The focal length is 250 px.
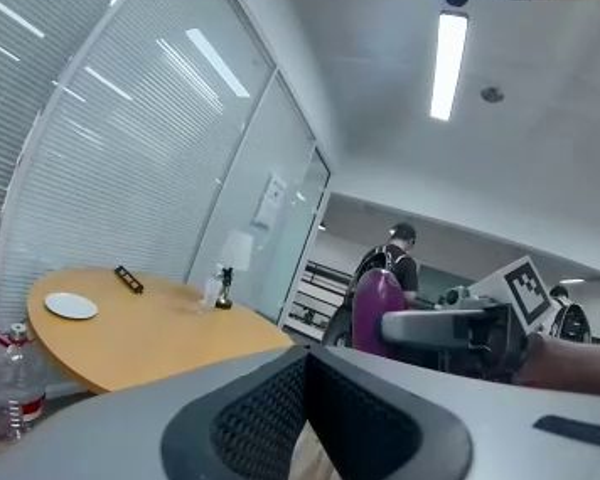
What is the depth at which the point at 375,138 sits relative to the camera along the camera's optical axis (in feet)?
11.88

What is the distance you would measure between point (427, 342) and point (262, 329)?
1.05 m

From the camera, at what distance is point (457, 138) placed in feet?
9.63

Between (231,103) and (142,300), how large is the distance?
1281 millimetres

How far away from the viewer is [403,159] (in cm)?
349.9

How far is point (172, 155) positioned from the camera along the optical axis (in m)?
1.25

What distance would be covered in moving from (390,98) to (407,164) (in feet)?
3.60

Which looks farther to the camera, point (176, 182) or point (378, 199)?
point (378, 199)

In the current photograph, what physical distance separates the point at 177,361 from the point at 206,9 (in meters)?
1.66

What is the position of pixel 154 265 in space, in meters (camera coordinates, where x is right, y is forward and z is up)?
(-0.842, 1.365, -0.156)

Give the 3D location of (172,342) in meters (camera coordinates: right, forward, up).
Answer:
(-0.385, 0.710, -0.317)

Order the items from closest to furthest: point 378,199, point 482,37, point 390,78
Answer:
point 482,37, point 390,78, point 378,199

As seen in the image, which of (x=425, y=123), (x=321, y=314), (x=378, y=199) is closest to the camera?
(x=425, y=123)

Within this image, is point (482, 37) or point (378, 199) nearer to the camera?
point (482, 37)

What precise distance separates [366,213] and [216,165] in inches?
162.74

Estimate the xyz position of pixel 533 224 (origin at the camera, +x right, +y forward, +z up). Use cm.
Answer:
(330.7, 284.3, 15.2)

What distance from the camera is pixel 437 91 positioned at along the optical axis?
1907 mm

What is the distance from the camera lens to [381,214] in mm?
5100

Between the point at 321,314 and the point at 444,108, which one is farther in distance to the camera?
the point at 321,314

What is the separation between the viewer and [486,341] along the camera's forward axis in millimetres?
187

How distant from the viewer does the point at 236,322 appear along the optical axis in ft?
3.64

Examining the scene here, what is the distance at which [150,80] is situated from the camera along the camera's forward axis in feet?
3.19

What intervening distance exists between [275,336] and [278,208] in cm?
156.4
